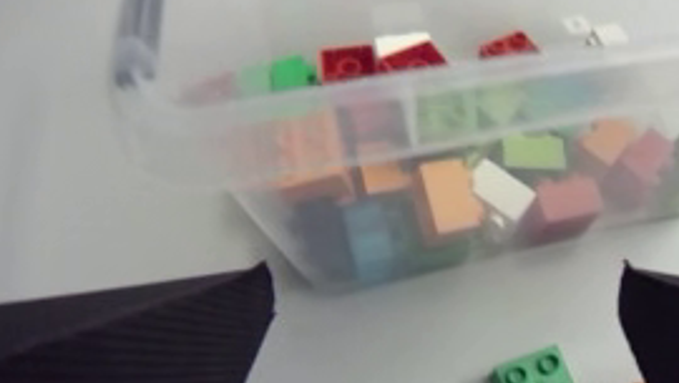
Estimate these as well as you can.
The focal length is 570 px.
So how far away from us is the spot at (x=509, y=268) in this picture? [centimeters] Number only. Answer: 28.2
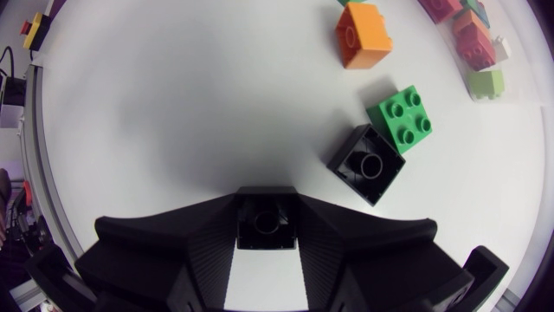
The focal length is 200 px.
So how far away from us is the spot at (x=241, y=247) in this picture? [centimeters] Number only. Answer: 9.8
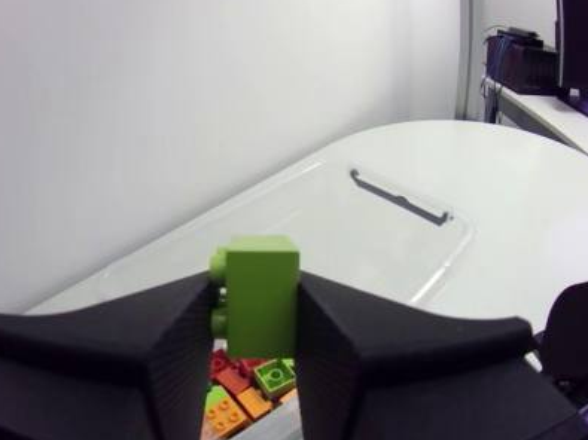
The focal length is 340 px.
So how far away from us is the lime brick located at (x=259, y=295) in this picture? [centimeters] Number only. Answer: 8.1
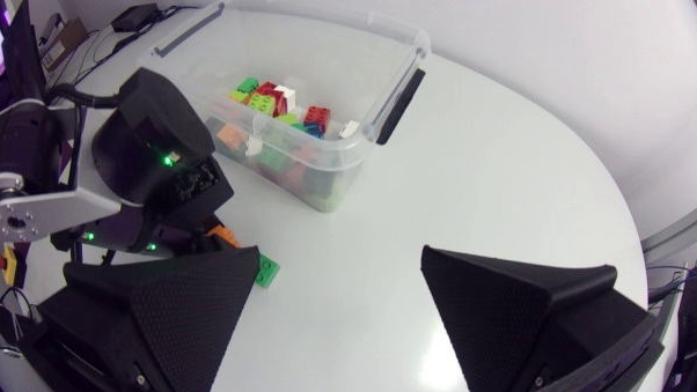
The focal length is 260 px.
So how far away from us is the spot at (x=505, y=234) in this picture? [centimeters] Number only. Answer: 32.5
